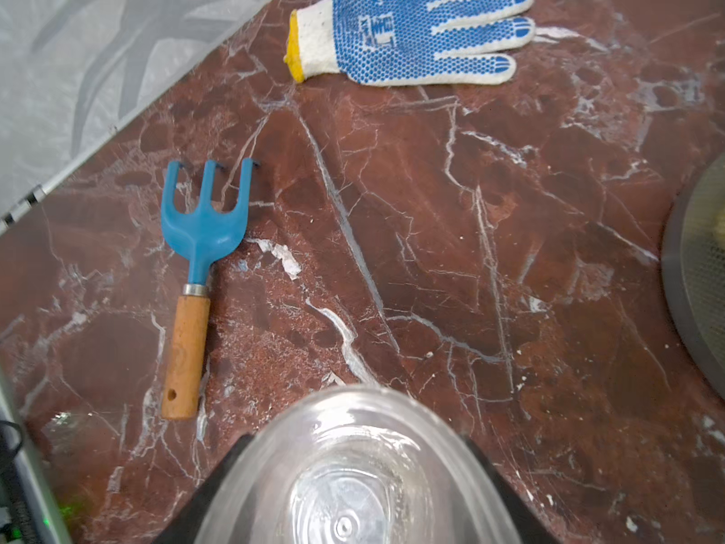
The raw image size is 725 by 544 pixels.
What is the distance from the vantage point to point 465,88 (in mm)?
265

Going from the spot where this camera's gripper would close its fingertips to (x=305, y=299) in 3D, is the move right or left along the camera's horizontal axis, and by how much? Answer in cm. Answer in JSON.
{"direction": "left", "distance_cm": 4.1}

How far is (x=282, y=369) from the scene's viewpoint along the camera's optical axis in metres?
0.22

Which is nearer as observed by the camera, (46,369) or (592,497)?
(592,497)

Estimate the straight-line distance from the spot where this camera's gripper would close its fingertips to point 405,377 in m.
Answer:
0.12

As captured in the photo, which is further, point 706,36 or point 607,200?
point 706,36

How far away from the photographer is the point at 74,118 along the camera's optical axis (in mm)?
332

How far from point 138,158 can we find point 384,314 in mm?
270

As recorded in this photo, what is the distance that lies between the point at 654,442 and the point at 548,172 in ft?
0.57

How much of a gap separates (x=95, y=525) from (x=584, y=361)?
35.0 cm

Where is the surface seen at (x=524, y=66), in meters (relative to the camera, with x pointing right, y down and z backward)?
(0.136, -0.161, -0.264)

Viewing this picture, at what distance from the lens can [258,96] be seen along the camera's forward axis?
0.29 m

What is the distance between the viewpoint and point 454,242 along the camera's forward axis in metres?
0.23

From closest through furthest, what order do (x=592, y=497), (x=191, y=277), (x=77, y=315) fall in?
(x=592, y=497) → (x=191, y=277) → (x=77, y=315)

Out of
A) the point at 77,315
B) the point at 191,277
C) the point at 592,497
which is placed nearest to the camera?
the point at 592,497

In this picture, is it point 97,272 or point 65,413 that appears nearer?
point 65,413

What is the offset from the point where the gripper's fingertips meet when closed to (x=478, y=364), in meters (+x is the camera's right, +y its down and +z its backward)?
(0.081, 0.007, -0.114)

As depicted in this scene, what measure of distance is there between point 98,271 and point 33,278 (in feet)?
0.22

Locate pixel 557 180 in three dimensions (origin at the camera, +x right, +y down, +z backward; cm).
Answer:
(14.5, -6.4, -23.6)

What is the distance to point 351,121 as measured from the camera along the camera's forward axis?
0.27 meters

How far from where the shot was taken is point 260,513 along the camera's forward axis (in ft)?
0.22

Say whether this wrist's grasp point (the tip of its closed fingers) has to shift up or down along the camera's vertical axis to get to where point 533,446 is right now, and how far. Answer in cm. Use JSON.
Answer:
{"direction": "down", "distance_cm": 5.0}

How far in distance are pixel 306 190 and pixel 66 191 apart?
0.789 feet

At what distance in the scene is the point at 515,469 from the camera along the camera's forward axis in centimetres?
19.1

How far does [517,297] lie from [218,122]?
293mm

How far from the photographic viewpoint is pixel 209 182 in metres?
0.24

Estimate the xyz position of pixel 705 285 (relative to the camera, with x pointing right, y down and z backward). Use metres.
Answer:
(0.196, 0.007, -0.183)
